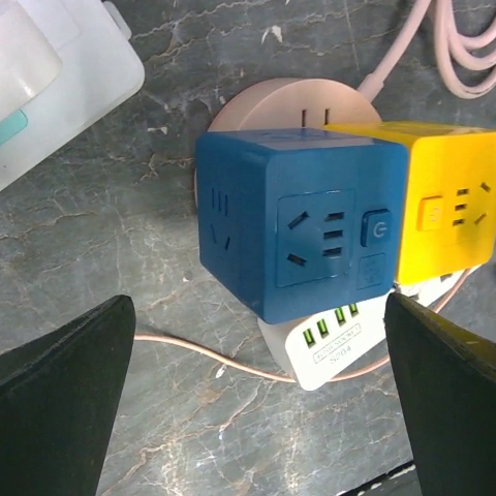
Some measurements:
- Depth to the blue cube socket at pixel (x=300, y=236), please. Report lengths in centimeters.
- 14.6 cm.
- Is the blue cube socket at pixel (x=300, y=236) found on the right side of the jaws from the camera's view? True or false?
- True.
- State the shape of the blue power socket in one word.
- Cube
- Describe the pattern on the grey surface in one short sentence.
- It has a stone-like pattern with thin, pale, crack-like veins.
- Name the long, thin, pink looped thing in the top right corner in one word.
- Cable
